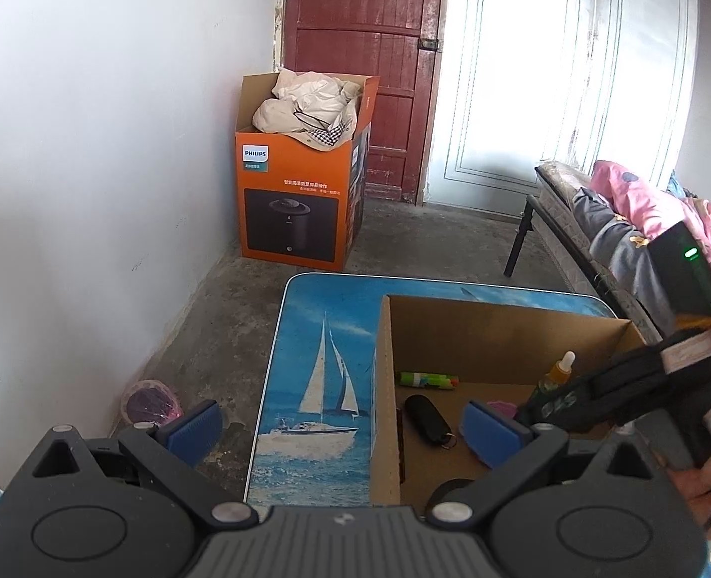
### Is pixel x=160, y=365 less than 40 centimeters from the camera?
No.

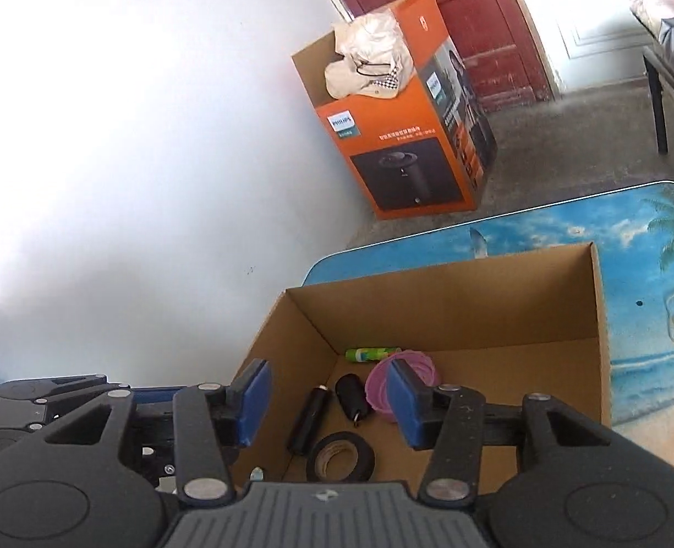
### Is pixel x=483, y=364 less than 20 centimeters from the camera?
No.

